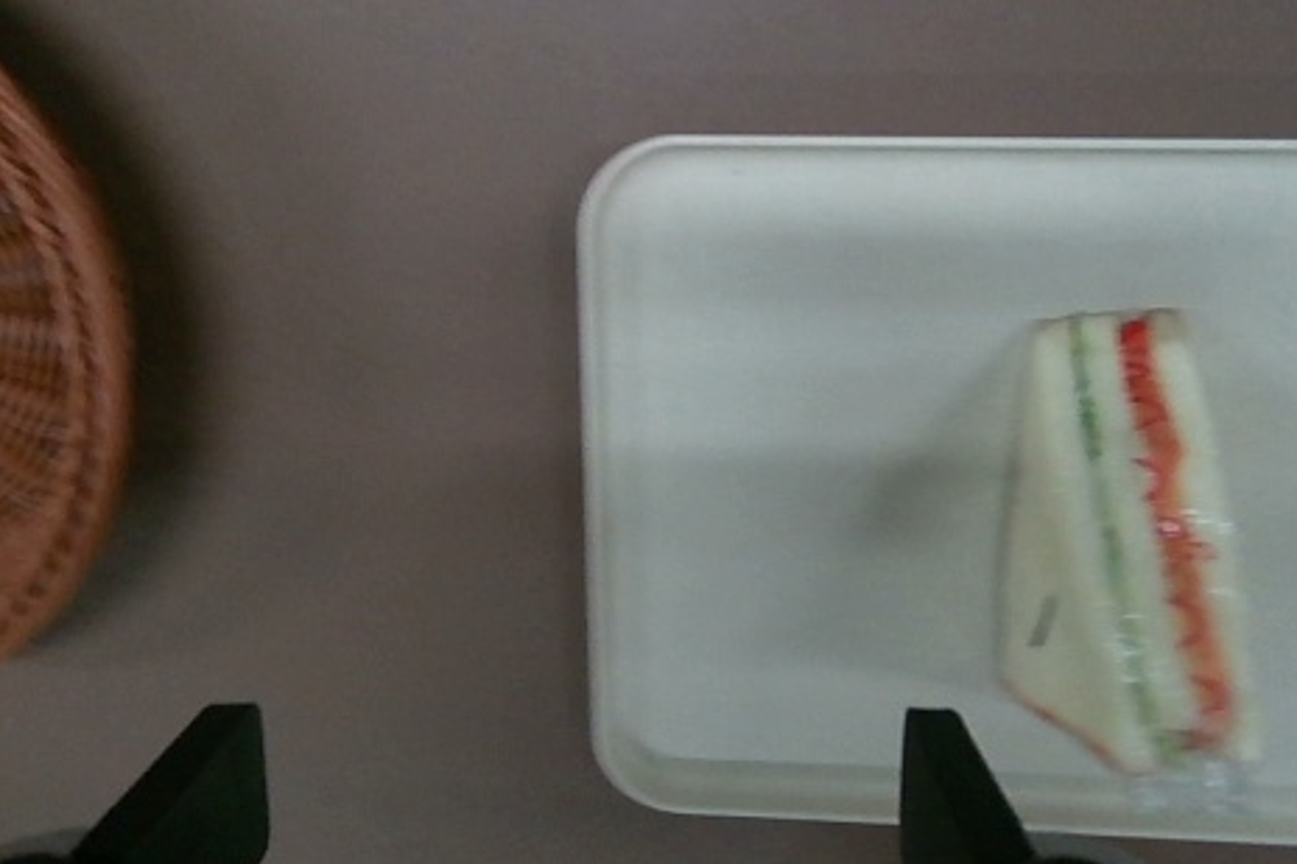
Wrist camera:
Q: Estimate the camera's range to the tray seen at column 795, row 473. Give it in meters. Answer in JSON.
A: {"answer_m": 0.398}
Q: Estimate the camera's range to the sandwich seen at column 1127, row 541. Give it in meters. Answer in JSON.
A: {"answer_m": 0.325}
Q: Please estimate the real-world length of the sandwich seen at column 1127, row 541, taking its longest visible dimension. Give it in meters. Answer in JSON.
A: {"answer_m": 0.147}
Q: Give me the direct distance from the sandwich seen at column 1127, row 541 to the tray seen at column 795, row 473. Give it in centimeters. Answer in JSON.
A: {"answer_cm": 11.8}
